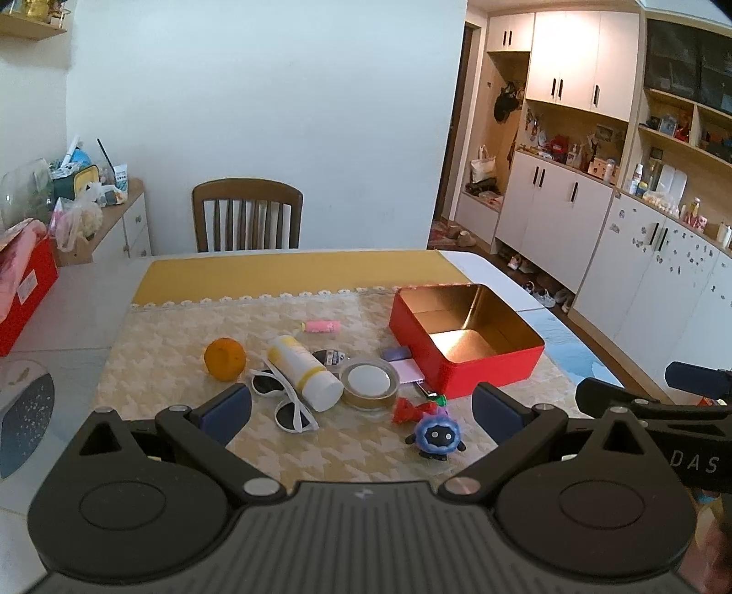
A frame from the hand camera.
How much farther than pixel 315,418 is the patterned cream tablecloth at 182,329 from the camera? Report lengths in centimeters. 9.8
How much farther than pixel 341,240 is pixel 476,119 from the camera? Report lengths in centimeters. 129.1
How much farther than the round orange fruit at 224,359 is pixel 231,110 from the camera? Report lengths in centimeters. 67.5
